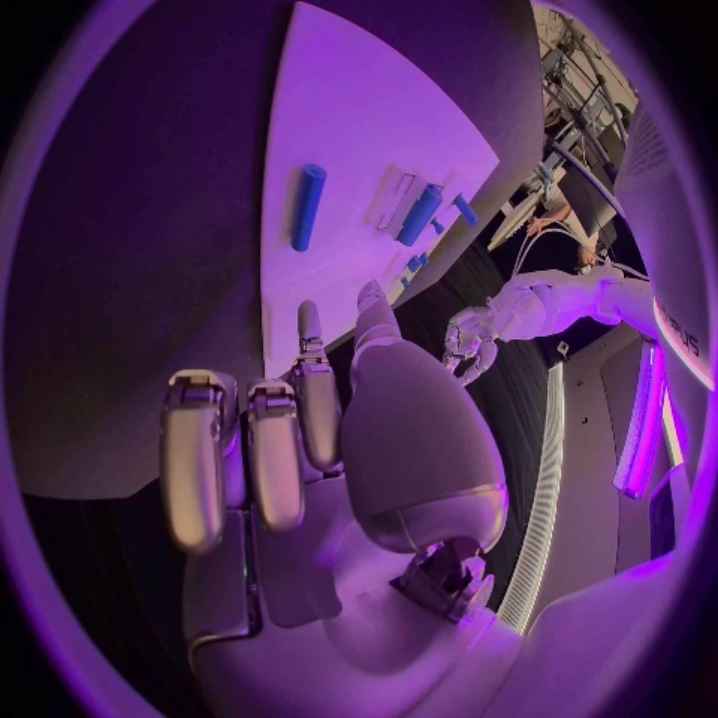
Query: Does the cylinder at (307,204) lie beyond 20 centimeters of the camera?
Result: no
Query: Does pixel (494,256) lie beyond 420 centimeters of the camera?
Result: no
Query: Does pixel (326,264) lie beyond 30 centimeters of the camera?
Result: no
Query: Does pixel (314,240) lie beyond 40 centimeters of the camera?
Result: no
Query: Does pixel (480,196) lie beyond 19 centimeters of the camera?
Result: yes
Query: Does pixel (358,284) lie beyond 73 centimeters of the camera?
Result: no
